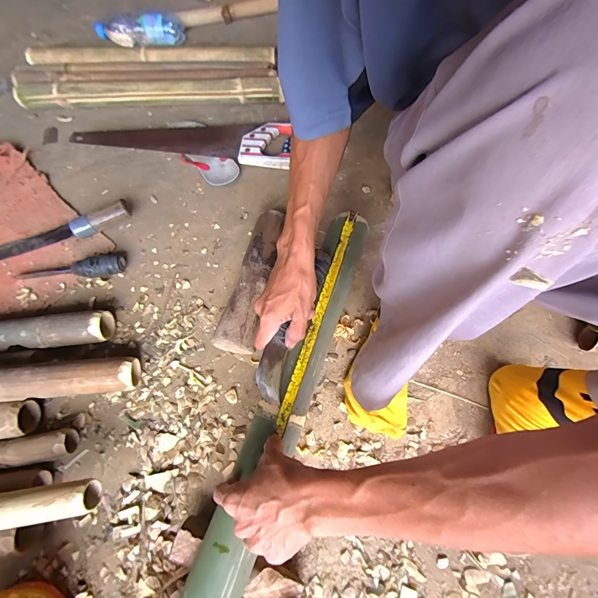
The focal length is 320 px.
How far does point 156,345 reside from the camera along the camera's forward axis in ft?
1.752

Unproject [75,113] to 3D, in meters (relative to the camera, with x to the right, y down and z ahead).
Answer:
(-0.519, -0.432, 0.737)

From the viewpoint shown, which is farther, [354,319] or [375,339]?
[354,319]

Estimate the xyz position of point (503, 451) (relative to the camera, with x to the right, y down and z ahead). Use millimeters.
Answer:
(121, 90, 187)

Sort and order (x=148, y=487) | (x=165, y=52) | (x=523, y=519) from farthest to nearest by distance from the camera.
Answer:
(x=165, y=52) → (x=148, y=487) → (x=523, y=519)

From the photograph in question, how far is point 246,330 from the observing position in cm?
47.7

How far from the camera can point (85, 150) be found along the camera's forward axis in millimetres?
704

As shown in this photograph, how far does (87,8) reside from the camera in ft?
2.921

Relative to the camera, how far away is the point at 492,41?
0.352 ft

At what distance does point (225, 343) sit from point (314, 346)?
13.8cm

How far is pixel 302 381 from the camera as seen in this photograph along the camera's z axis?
0.409 metres

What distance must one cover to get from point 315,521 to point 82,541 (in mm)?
379

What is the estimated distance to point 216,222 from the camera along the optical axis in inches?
24.82

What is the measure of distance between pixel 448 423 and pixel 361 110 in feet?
1.456

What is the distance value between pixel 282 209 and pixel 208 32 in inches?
23.45

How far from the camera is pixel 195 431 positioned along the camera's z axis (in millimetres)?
474

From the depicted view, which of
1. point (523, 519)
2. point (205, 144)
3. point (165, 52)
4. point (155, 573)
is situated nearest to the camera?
point (523, 519)

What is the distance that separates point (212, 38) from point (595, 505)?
1095 millimetres

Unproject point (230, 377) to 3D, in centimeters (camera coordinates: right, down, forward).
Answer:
(-11.1, 12.6, 51.0)

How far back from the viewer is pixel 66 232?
23.67 inches

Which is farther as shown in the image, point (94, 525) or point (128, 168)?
point (128, 168)

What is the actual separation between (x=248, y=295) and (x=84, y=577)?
0.423 meters

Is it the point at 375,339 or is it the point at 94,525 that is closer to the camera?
the point at 375,339
